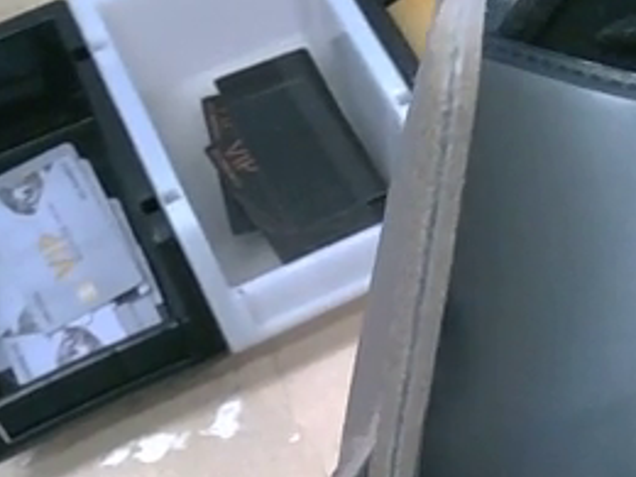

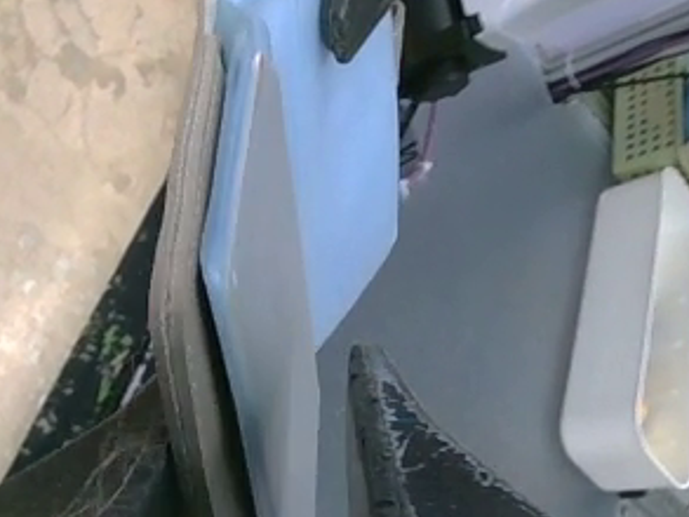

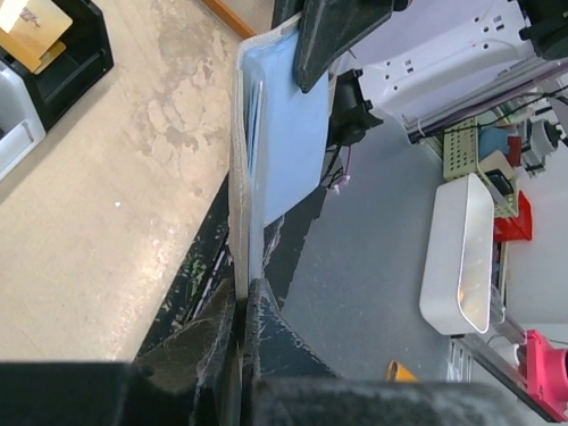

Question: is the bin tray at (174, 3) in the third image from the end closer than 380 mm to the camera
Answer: No

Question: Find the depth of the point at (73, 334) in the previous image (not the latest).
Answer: Seen from the camera, the point at (73, 334) in the previous image (not the latest) lies at a depth of 496 mm.

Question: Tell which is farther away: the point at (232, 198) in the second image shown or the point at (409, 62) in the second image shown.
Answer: Comparing how far the point at (232, 198) in the second image shown and the point at (409, 62) in the second image shown are from the camera, the farther is the point at (409, 62) in the second image shown.

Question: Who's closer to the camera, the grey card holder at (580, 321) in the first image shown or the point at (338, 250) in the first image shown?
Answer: The grey card holder at (580, 321) in the first image shown and the point at (338, 250) in the first image shown differ in depth, and the closer of them is the grey card holder at (580, 321) in the first image shown.

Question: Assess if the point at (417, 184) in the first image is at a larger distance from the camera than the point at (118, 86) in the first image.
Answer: No

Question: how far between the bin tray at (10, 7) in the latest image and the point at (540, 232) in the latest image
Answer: The straight-line distance between the bin tray at (10, 7) in the latest image and the point at (540, 232) in the latest image is 3447 mm.

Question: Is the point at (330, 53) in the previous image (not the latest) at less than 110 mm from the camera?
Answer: No

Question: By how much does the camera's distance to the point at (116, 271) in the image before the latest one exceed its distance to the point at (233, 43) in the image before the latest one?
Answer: Along the optical axis, the point at (116, 271) in the image before the latest one is offset behind the point at (233, 43) in the image before the latest one by 389 mm.

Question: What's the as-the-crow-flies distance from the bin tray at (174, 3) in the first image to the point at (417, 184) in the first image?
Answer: The vector from the bin tray at (174, 3) in the first image to the point at (417, 184) in the first image has a length of 407 mm.

